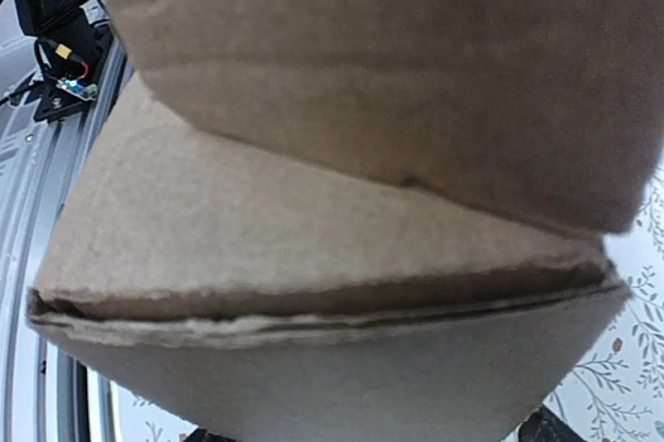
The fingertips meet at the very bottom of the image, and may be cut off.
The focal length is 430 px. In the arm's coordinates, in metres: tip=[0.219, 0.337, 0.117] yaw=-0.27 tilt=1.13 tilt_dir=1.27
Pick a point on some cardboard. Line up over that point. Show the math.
Cardboard: at (302, 277)
Spot straight below the gripper: (378, 430)
Error right in the picture ≈ -0.011 m
Error up in the picture ≈ 0.002 m
Picture right, in the arm's axes = (cos(yaw), sin(yaw)) = (cos(-0.27), sin(-0.27)) = (0.964, -0.267)
Picture up, in the arm's axes = (-sin(yaw), cos(yaw)) = (0.267, 0.964)
Move = error right × picture right + error up × picture up = -0.011 × (0.964, -0.267) + 0.002 × (0.267, 0.964) = (-0.010, 0.005) m
Goal = tip + move = (0.219, 0.337) + (-0.010, 0.005) = (0.209, 0.342) m
Length of the move = √((-0.010)² + 0.005²) = 0.011 m
Lined up before moving (within 0.02 m)? 0.011 < 0.02, so yes
